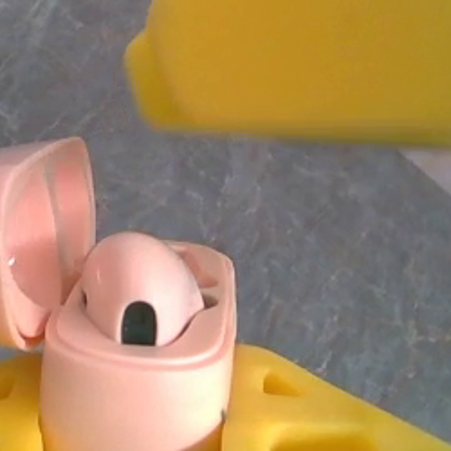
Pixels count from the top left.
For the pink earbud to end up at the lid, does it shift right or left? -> left
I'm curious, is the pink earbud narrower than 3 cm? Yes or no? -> yes
